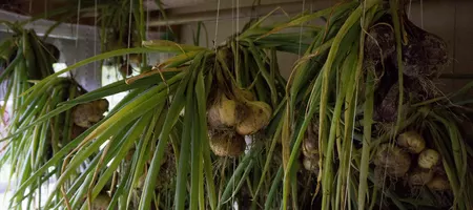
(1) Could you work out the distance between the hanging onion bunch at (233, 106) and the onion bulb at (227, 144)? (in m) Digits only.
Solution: 0.13
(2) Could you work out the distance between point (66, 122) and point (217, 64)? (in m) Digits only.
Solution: 0.70
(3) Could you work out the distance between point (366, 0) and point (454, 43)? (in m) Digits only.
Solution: 0.70
